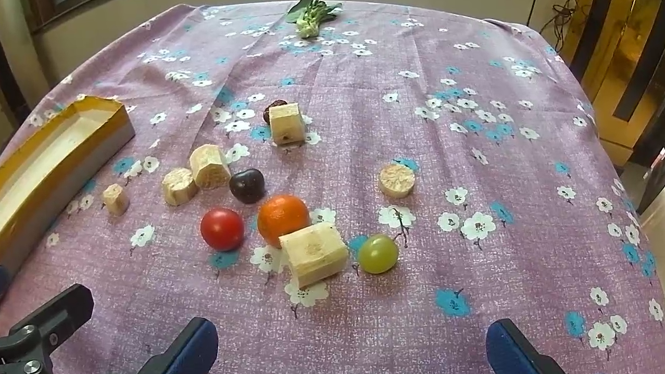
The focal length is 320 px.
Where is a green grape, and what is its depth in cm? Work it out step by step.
Location: (379, 252)
Opposite edges: (363, 269), (392, 240)
Apparent span = sqrt((392 - 363)^2 + (269 - 240)^2) = 41 px
True span: about 2.7 cm
Depth = focal length * true span / apparent span = 320 * 2.7 / 41 = 21.1 cm
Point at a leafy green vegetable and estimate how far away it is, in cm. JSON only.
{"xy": [310, 13], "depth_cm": 47.9}
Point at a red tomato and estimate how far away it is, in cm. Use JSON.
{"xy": [223, 231], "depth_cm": 20.6}
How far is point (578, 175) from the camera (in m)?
0.278
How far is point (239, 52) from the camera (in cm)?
43.0
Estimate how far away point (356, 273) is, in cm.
21.2
